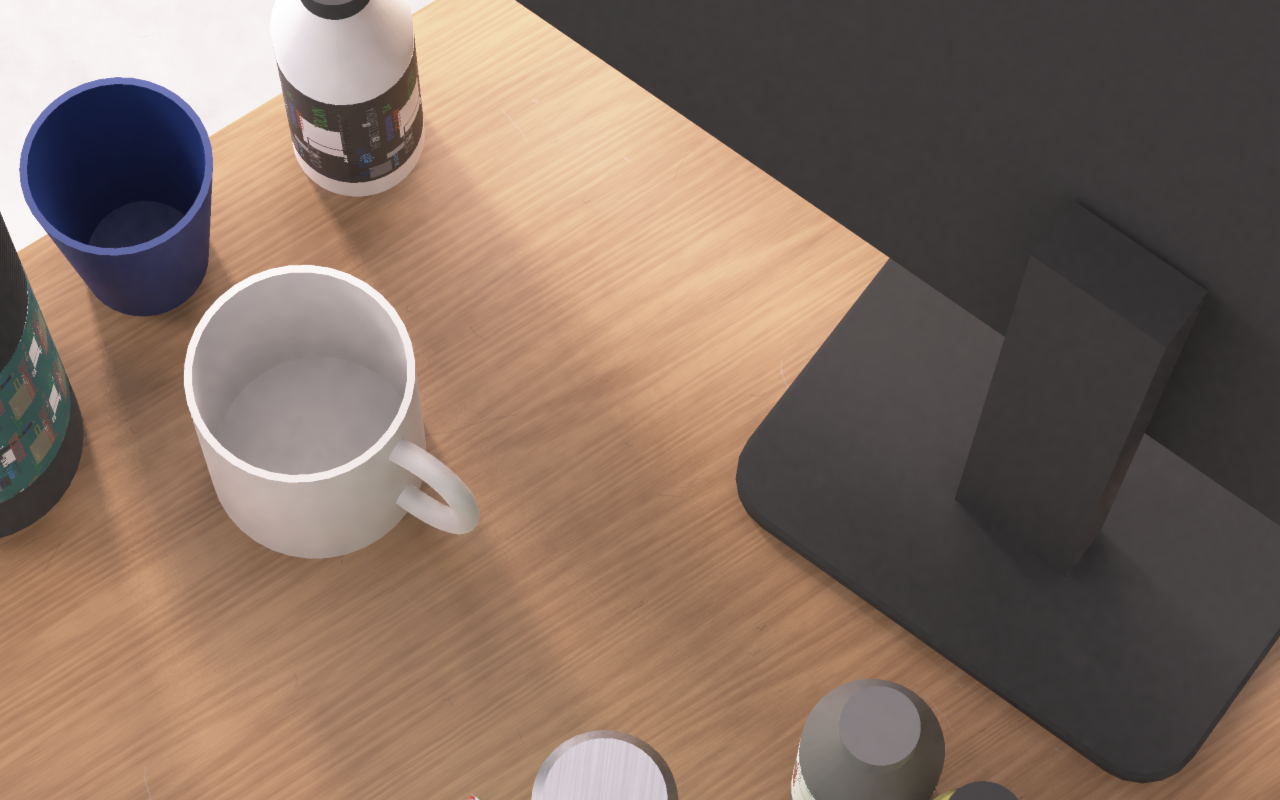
Measure how far the mug seen at (312, 410) and the bottle seen at (869, 745) are from each other. Give it in centimetres.
Answer: 30 cm
Would the cup seen at (124, 191) make it through a 3 cm-wide passage?
Answer: No
What is the depth value of the cup seen at (124, 191)? Give it in centimetres.
Answer: 151 cm
